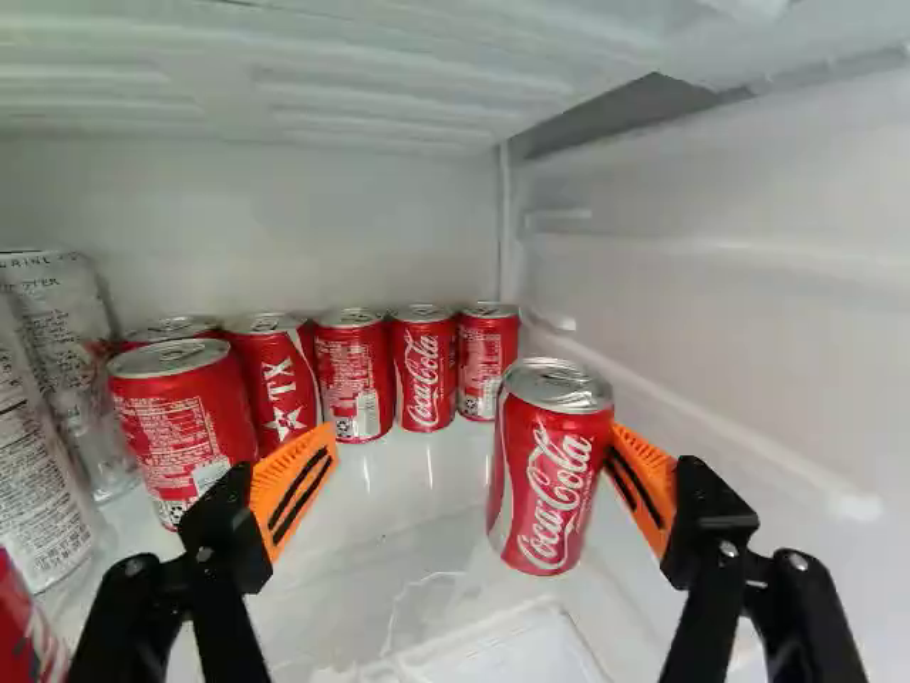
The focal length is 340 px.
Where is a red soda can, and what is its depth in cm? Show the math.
Position in the image: (424, 330)
Endpoints: (395, 369), (456, 367)
Size in pixels = sqrt((456 - 395)^2 + (369 - 367)^2) = 61 px
True size: about 5.1 cm
Distance from the camera = focal length * true size / size in pixels = 340 * 5.1 / 61 = 28.4 cm
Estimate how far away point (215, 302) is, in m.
0.256
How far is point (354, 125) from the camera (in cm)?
19.4
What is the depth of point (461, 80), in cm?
13.2
